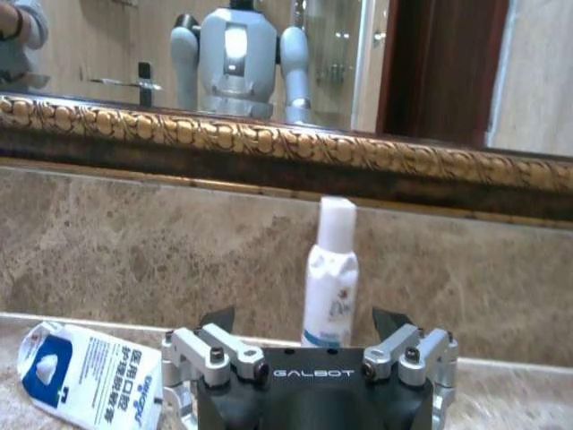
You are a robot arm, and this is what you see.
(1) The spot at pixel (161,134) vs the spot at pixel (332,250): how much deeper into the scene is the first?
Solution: That's about 6.9 cm.
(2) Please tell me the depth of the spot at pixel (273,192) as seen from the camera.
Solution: I'd estimate 30.7 cm.
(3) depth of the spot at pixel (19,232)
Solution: Approximately 31.1 cm.
